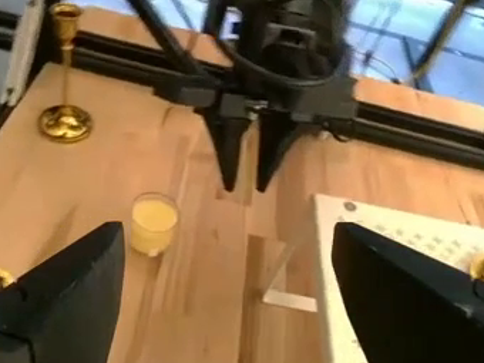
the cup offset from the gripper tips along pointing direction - 32.9 centimeters
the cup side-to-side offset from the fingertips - left: 5.1 centimeters
